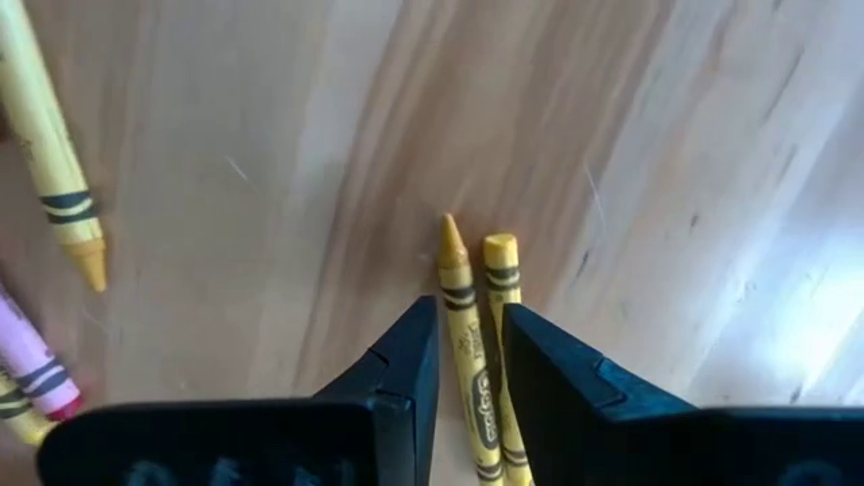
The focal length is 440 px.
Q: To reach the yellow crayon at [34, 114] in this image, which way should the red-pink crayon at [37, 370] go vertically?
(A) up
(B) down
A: A
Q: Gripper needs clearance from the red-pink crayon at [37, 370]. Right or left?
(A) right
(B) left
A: A
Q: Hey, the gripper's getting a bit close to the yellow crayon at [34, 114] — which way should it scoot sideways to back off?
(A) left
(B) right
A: B
